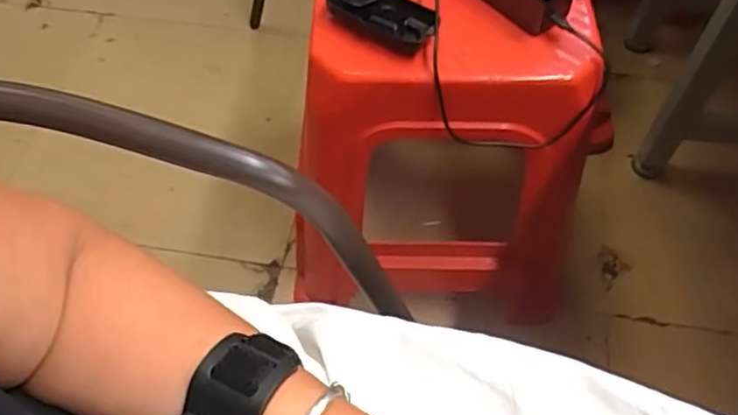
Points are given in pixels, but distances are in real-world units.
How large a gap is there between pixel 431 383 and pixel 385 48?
1.207ft

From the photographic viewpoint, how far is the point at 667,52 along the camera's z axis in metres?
1.285

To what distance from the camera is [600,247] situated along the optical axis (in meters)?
1.054

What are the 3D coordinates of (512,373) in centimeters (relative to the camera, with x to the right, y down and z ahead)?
(7.9, 9.0, 36.3)

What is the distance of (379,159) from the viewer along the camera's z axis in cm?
120.0

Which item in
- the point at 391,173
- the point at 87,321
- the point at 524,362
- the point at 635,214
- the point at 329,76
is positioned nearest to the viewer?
the point at 87,321

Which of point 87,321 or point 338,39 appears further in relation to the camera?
point 338,39

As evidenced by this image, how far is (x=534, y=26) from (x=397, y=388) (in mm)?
414

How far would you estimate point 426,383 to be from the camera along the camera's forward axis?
37.7 cm

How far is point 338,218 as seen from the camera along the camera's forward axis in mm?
448

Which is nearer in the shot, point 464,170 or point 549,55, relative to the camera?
point 549,55

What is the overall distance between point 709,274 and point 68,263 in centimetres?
100.2

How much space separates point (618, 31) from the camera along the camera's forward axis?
54.52 inches

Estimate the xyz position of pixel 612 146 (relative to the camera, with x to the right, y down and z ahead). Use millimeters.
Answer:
(432, -109, 1155)

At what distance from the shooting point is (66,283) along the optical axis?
11.60 inches

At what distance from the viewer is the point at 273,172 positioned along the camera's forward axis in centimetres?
41.8

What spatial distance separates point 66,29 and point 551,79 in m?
1.169

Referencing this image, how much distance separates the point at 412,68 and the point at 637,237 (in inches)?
24.55

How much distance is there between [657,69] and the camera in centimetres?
127.2

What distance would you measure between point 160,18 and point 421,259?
0.889 meters

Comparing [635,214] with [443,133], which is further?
[635,214]

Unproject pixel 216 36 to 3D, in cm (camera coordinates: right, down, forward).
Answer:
(-33.1, -37.2, 141.0)

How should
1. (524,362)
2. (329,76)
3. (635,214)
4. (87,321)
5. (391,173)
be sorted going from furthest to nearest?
(391,173) > (635,214) > (329,76) > (524,362) > (87,321)
